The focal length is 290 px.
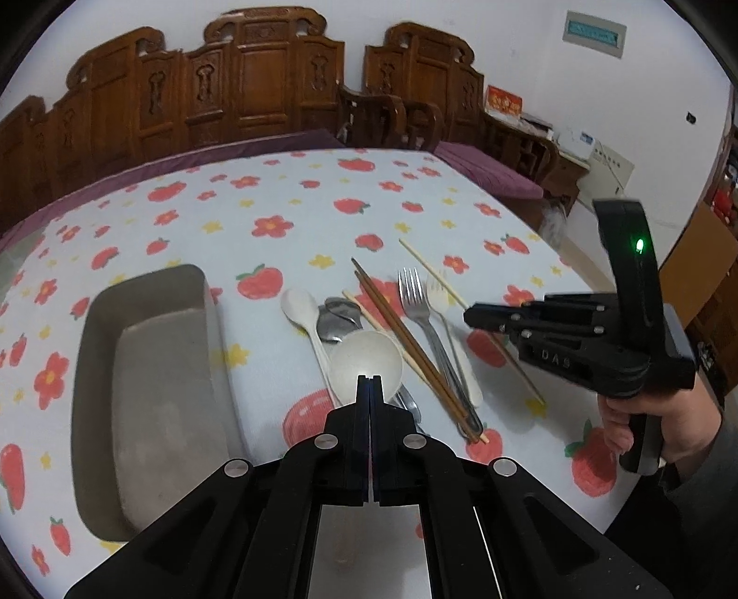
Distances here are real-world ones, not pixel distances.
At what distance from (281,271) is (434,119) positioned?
711 mm

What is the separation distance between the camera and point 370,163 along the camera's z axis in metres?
0.57

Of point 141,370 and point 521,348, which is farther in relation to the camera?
point 141,370

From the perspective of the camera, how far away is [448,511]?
5.1 cm

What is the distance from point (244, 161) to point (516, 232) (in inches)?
21.85

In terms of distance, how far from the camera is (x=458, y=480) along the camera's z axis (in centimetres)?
6.1

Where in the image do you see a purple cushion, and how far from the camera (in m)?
[487, 168], 0.995 m

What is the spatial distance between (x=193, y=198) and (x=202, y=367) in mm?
336

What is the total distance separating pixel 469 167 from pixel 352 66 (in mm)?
744

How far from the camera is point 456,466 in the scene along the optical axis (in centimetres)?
6.6

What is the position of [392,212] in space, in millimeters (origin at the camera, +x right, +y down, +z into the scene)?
(36, -133, 422)

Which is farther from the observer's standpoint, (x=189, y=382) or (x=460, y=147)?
(x=460, y=147)

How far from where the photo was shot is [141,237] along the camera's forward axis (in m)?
0.31

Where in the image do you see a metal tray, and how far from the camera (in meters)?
(150, 378), 0.184 meters

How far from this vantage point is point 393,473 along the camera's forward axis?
70 millimetres

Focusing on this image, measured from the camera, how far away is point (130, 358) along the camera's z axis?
0.626 ft

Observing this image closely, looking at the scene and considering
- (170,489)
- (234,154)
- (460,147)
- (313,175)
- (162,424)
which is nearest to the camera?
(170,489)

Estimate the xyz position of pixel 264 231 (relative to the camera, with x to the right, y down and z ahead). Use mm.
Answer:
(-134, -89, 346)

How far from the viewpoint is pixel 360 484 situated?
0.07m
